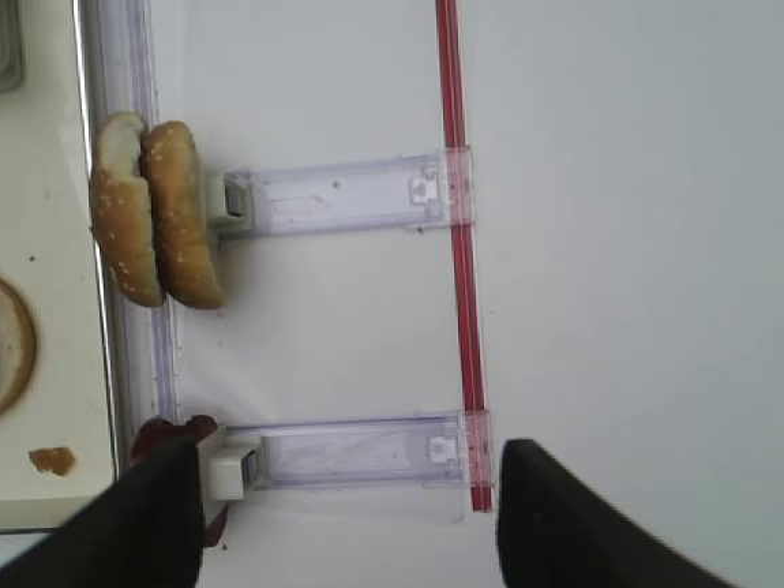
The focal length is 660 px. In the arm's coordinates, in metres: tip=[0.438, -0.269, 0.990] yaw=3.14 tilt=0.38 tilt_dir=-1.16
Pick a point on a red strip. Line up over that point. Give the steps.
Red strip: at (446, 40)
Going straight down, the gripper lands at: (417, 358)
Gap right in the image ≈ 0.012 m
Gap up in the image ≈ 0.163 m
Image right, in the arm's axes = (cos(yaw), sin(yaw)) = (cos(3.14), sin(3.14)) = (-1.000, 0.002)
Image up, in the arm's axes = (-sin(yaw), cos(yaw)) = (-0.002, -1.000)
Move = gap right × image right + gap up × image up = 0.012 × (-1.000, 0.002) + 0.163 × (-0.002, -1.000) = (-0.012, -0.163) m
Target = tip + move = (0.438, -0.269) + (-0.012, -0.163) = (0.426, -0.432) m
Length of the move = √((-0.012)² + (-0.163)²) = 0.163 m
Lined up to begin with (within 0.02 m)? 0.163 ≥ 0.02, so no
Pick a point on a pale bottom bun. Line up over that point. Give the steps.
Pale bottom bun: at (12, 334)
Going straight down, the gripper lands at: (417, 358)
Gap right in the image ≈ -0.212 m
Gap up in the image ≈ 0.010 m
Image right, in the arm's axes = (cos(yaw), sin(yaw)) = (cos(3.14), sin(3.14)) = (-1.000, 0.002)
Image up, in the arm's axes = (-sin(yaw), cos(yaw)) = (-0.002, -1.000)
Move = gap right × image right + gap up × image up = -0.212 × (-1.000, 0.002) + 0.010 × (-0.002, -1.000) = (0.212, -0.010) m
Target = tip + move = (0.438, -0.269) + (0.212, -0.010) = (0.650, -0.279) m
Length of the move = √(0.212² + (-0.010)²) = 0.212 m
Lined up to begin with (within 0.02 m)? 0.212 ≥ 0.02, so no
